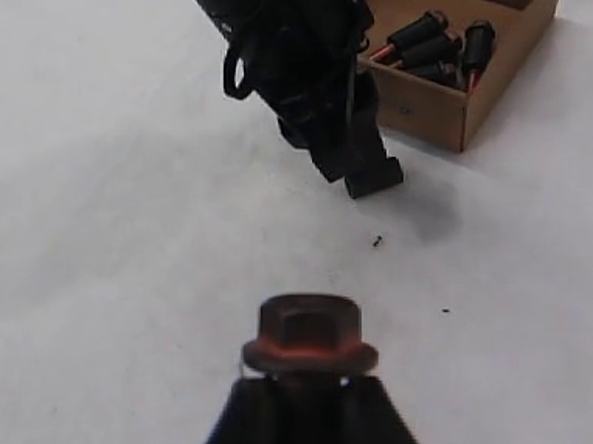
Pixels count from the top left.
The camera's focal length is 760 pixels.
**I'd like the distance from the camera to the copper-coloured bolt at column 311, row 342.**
Maybe 10.5 centimetres.

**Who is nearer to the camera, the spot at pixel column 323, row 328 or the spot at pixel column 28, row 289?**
It looks like the spot at pixel column 323, row 328 is nearer.

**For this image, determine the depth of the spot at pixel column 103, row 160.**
Estimated at 51.6 centimetres.

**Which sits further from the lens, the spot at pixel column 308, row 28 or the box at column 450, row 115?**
The box at column 450, row 115, by depth.

